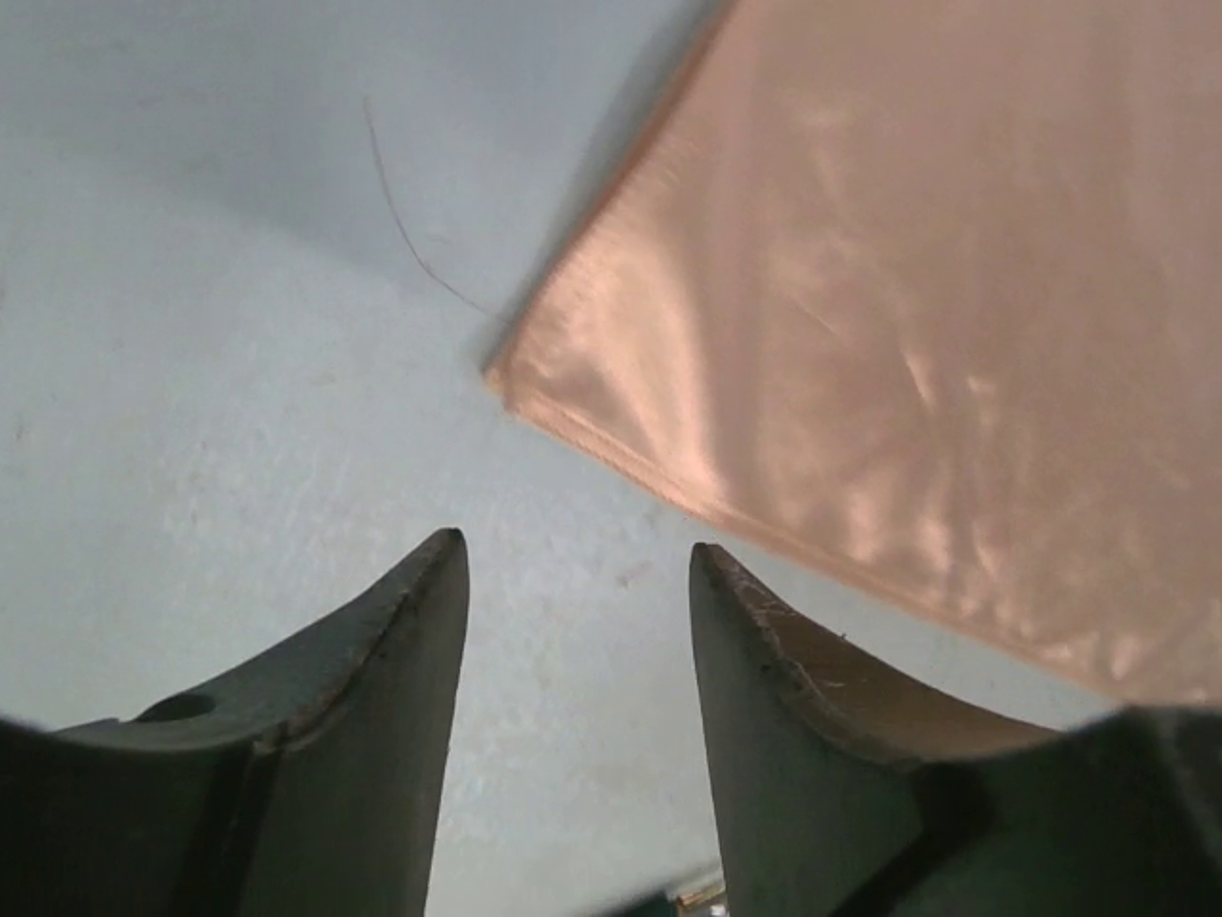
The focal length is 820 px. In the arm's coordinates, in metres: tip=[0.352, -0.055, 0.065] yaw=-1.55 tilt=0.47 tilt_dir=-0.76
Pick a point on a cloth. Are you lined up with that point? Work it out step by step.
Cloth: pixel (957, 314)
Spot straight below the gripper: (492, 416)
Offset right in the image ~ 0.134 m
Offset up in the image ~ 0.007 m
Image right, in the arm's axes = (cos(yaw), sin(yaw)) = (cos(-1.55), sin(-1.55)) = (0.021, -1.000)
Image up, in the arm's axes = (-sin(yaw), cos(yaw)) = (1.000, 0.021)
Move = offset right * image right + offset up * image up = 0.134 * (0.021, -1.000) + 0.007 * (1.000, 0.021) = (0.010, -0.134) m
Goal = tip + move = (0.352, -0.055) + (0.010, -0.134) = (0.362, -0.189) m
Distance to move = sqrt(0.010**2 + (-0.134)**2) = 0.134 m
Lined up (within 0.02 m)? 0.134 >= 0.02, so no
